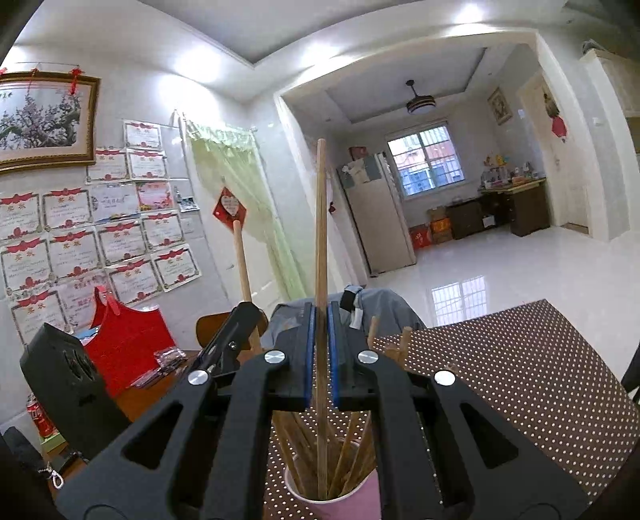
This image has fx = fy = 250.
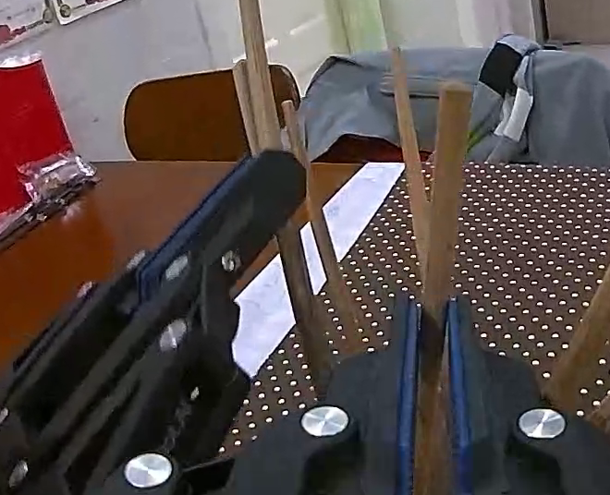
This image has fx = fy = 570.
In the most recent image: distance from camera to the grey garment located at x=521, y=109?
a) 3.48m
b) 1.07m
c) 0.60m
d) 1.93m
c
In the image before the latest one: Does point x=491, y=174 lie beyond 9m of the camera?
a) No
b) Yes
a
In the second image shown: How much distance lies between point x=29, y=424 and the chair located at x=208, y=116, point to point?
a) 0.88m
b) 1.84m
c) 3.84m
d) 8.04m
a
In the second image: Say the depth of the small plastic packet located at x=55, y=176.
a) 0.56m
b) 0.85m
b
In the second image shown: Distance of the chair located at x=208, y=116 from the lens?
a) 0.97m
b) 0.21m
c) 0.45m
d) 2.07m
a
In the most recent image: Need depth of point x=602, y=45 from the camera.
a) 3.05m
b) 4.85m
a
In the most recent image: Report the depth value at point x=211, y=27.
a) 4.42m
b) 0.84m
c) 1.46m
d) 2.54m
c
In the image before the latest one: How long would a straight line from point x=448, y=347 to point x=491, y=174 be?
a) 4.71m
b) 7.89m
a
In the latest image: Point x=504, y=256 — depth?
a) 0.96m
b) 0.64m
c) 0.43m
c
